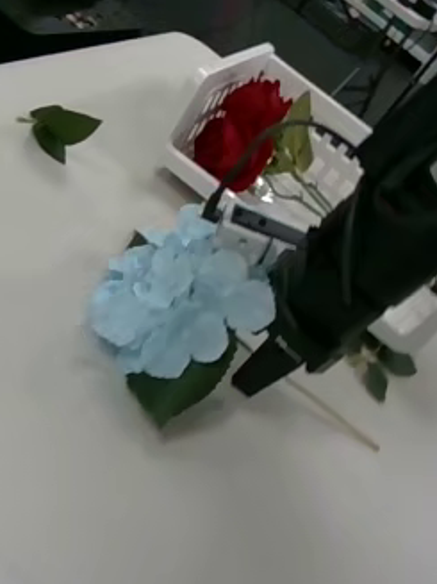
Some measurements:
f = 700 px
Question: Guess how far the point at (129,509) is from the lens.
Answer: roughly 18 inches

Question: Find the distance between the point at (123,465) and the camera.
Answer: roughly 19 inches

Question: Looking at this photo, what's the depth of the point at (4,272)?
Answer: roughly 21 inches

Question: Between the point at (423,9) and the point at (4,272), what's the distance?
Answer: roughly 124 inches

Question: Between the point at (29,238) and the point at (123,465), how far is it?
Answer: roughly 8 inches

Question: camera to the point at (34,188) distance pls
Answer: roughly 25 inches

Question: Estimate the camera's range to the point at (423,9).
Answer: roughly 125 inches

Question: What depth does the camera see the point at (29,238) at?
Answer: roughly 23 inches

